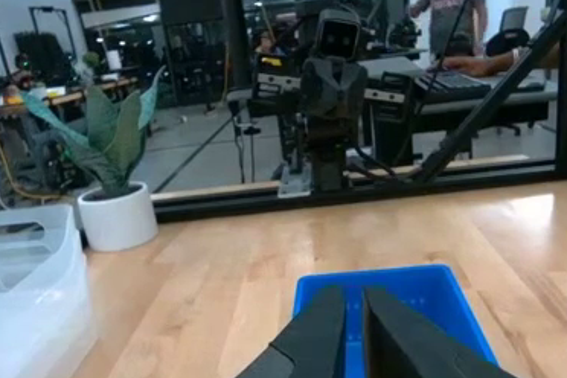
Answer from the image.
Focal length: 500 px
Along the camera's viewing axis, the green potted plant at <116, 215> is 66.4cm out.
